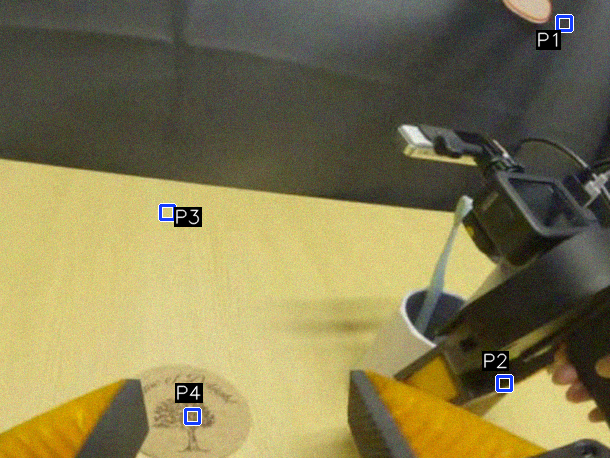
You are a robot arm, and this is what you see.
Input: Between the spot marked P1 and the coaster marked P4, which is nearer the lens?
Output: I'd say the coaster marked P4.
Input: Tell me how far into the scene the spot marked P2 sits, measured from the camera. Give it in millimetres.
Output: It's roughly 225 millimetres from the lens.
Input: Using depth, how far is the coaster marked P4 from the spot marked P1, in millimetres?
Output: Around 1002 millimetres, point to point.
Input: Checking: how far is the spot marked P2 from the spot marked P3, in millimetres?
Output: Somewhere around 423 millimetres.
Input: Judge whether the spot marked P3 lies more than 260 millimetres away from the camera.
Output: yep
